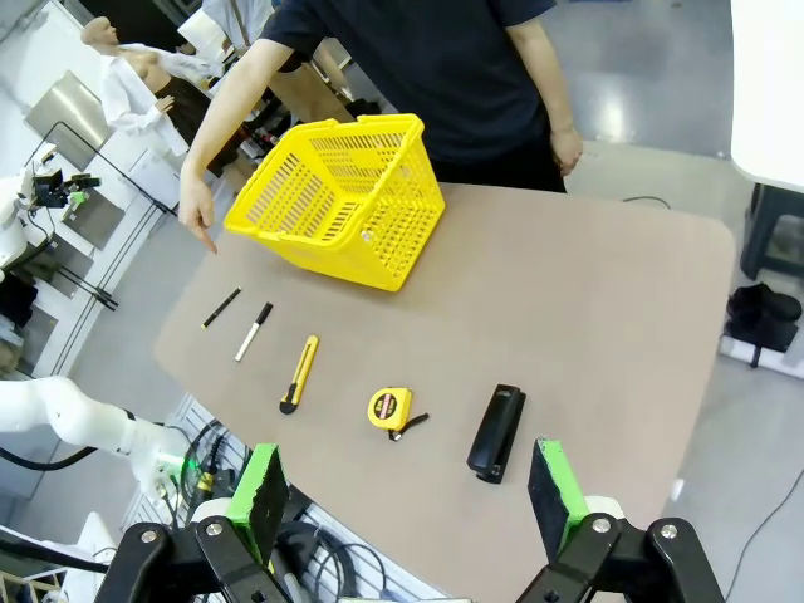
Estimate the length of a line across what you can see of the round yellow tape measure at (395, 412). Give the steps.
Actual span: about 6.7 cm
Edges: (380, 391), (407, 429)
Apparent span = sqrt((407 - 380)^2 + (429 - 391)^2) = 47 px
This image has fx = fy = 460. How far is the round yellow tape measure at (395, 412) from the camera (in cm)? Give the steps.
Distance = focal length * actual span / apparent span = 460 * 6.7 / 47 = 65.6 cm
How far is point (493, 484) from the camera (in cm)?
53.0
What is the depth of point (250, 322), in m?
0.925
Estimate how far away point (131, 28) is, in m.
2.887
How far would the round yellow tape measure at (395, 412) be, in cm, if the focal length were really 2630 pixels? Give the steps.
Distance = focal length * actual span / apparent span = 2630 * 6.7 / 47 = 374.9 cm
